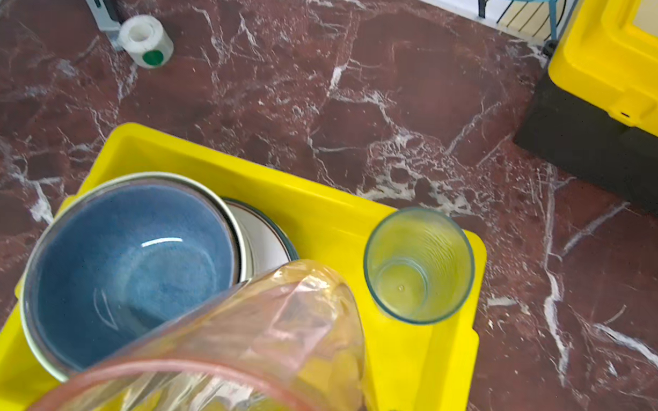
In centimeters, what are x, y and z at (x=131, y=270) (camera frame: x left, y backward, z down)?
(17.0, -34.2, 5.4)

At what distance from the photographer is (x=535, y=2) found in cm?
47.5

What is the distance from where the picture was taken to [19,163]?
0.487 meters

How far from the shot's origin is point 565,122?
35.3cm

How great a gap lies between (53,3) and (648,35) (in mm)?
708

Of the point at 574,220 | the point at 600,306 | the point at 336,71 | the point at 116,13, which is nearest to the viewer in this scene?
the point at 600,306

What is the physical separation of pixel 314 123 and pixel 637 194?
1.291 feet

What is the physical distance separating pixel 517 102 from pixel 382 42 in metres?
0.198

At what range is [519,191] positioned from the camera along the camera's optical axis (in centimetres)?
42.3

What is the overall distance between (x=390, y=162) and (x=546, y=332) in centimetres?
25.6

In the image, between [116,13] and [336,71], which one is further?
[116,13]

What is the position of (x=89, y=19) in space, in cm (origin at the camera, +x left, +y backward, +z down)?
(31.9, -55.0, -23.6)

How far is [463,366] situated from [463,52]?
1.285 feet

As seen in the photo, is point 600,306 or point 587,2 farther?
point 600,306

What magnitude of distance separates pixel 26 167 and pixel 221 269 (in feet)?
1.090

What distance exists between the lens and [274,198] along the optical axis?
37.8 cm

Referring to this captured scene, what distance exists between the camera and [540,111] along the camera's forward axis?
36.3 cm

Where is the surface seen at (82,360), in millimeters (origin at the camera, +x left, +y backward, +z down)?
(167, -270, 101)

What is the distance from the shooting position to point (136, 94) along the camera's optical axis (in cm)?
50.6

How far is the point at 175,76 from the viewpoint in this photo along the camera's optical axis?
51.1cm

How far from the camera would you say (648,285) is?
374 millimetres

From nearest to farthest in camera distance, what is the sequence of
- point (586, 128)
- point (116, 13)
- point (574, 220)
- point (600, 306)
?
point (586, 128) < point (600, 306) < point (574, 220) < point (116, 13)

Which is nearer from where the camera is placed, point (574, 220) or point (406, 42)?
point (574, 220)
